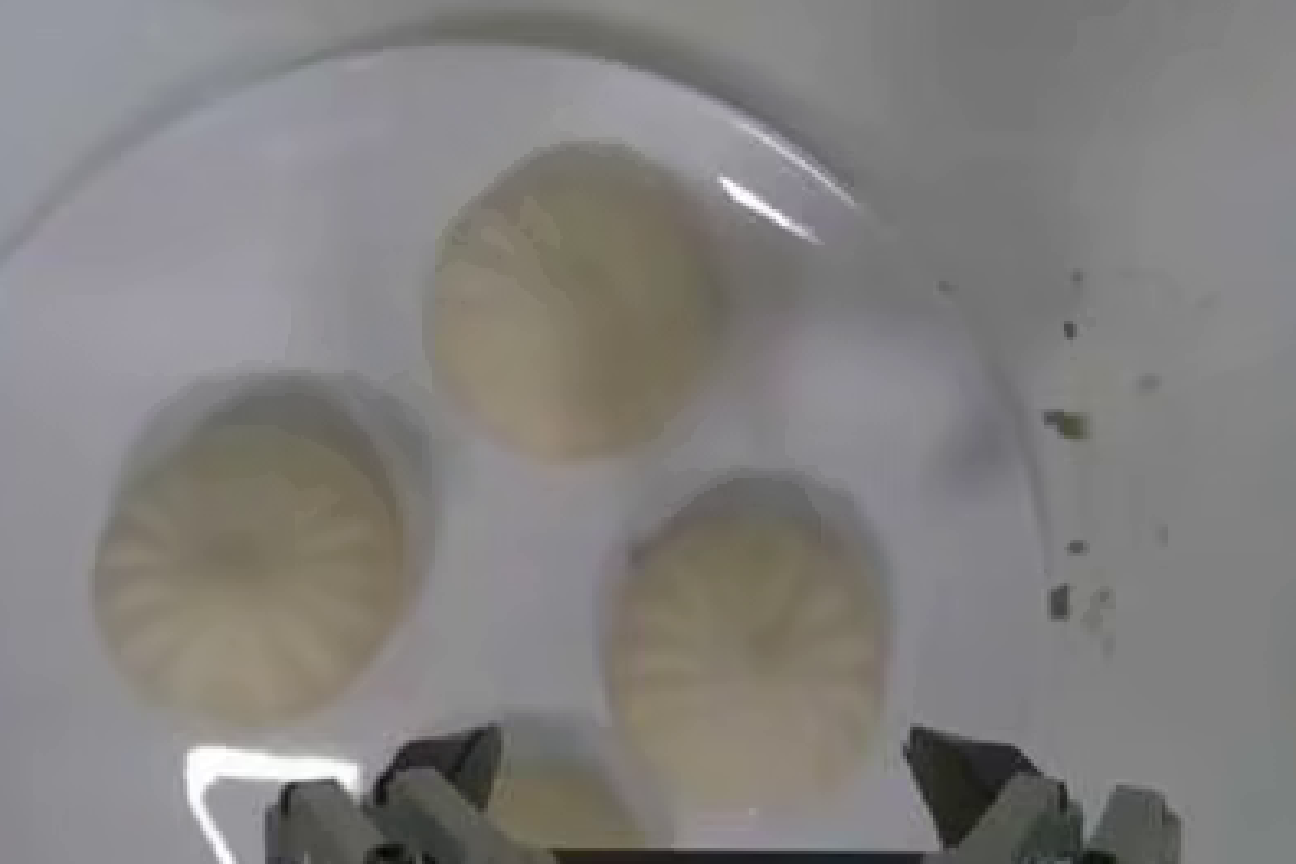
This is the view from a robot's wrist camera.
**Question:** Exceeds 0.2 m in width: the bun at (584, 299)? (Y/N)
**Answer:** N.

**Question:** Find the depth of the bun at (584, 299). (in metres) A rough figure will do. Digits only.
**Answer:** 0.29

